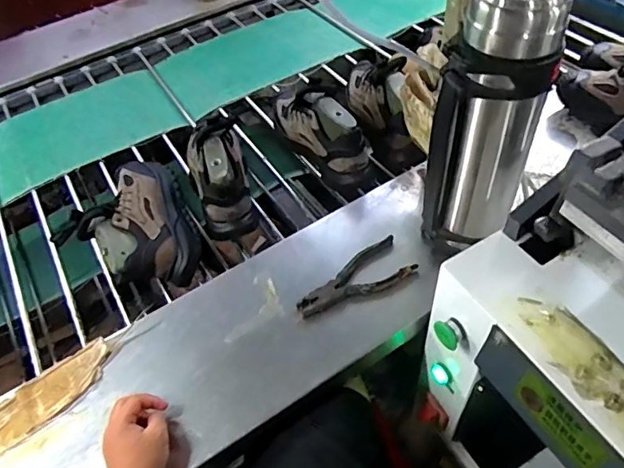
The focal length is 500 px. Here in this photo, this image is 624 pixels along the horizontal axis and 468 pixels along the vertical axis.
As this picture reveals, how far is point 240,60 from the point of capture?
1.335m

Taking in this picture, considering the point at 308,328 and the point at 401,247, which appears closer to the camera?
the point at 308,328

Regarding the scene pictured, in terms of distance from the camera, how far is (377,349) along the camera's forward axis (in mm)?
720

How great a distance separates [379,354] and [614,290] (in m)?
0.314

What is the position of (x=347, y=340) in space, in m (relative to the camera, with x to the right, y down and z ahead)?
(0.049, 0.148, 0.709)

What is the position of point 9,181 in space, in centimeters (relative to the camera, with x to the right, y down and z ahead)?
(-64.0, -11.2, 105.8)

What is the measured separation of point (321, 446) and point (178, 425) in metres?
0.189

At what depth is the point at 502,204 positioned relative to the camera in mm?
713

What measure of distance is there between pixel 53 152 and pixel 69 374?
0.587 m

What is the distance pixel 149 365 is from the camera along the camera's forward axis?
2.340 feet

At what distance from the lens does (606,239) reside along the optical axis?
0.510m

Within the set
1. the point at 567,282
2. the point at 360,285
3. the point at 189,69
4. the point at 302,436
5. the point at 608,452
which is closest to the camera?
the point at 608,452

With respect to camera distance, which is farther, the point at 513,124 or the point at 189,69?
the point at 189,69

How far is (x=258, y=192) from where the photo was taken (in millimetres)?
1451

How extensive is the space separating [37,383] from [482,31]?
0.732m

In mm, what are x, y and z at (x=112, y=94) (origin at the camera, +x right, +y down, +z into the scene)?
(-497, -348, 1233)

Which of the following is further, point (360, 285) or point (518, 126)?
point (360, 285)

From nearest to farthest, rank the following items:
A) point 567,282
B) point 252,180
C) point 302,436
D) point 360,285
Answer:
point 567,282, point 302,436, point 360,285, point 252,180

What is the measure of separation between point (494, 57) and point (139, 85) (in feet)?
3.154

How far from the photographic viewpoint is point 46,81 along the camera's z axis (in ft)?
4.181

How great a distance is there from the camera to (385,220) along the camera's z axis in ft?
2.797

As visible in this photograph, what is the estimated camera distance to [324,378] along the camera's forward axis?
0.683 m

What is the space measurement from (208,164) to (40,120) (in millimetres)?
576
